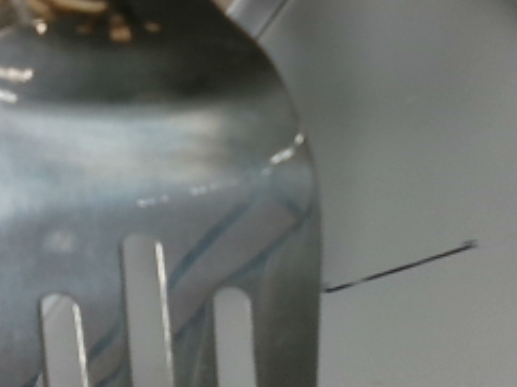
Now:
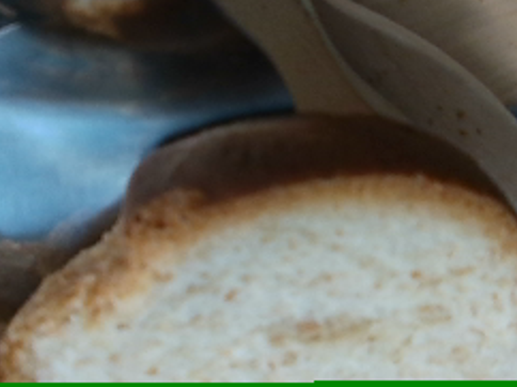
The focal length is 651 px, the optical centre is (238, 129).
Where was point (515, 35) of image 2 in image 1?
out of view
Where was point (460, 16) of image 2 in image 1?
out of view
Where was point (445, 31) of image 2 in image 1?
out of view
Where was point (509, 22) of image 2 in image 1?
out of view
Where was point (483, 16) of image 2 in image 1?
out of view
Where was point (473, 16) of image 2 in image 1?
out of view
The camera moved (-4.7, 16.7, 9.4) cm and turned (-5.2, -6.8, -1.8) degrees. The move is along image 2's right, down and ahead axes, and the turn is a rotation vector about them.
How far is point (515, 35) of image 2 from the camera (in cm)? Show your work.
Match in image 1: out of view, so can't triangulate
Depth by eye ≈ 12.9 cm
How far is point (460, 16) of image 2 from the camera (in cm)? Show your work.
Match in image 1: out of view, so can't triangulate
Depth by eye ≈ 12.6 cm
